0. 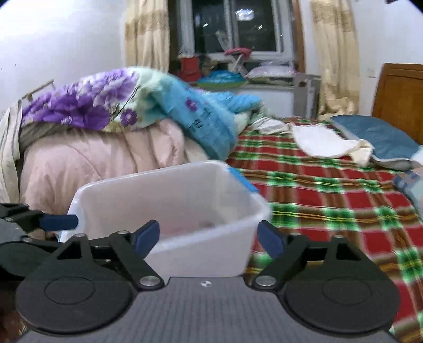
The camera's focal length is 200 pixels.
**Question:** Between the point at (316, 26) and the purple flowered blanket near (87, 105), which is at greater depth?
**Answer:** the point at (316, 26)

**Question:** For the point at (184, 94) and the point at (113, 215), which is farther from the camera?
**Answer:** the point at (184, 94)

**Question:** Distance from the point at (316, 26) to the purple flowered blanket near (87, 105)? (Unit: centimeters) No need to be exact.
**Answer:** 194 centimeters

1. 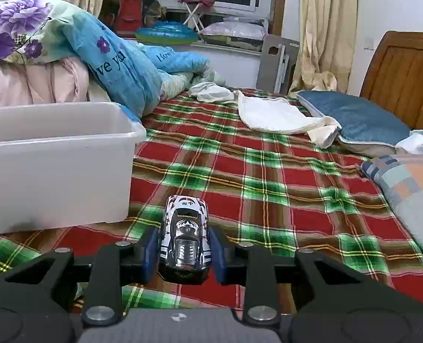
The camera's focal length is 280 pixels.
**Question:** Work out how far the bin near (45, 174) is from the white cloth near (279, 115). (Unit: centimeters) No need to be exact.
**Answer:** 83 centimeters

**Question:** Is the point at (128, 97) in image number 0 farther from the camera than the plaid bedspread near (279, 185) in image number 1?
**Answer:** no

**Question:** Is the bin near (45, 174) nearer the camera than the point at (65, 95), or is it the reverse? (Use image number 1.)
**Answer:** the bin near (45, 174)

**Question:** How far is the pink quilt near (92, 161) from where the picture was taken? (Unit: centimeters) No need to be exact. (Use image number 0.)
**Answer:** 37 centimeters

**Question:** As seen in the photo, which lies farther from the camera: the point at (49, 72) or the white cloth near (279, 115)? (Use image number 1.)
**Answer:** the white cloth near (279, 115)

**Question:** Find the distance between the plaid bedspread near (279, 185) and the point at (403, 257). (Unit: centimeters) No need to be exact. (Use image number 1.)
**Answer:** 29 centimeters

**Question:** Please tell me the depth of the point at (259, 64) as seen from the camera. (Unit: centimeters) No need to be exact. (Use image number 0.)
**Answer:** 196 centimeters

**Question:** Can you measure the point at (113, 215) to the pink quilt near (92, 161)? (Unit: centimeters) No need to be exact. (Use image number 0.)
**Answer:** 13 centimeters

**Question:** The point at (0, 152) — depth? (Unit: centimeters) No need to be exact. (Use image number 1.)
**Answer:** 24 centimeters

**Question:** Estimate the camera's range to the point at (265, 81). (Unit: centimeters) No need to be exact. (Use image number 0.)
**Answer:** 178 centimeters

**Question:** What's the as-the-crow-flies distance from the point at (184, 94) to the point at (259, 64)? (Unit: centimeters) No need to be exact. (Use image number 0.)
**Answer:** 197 centimeters

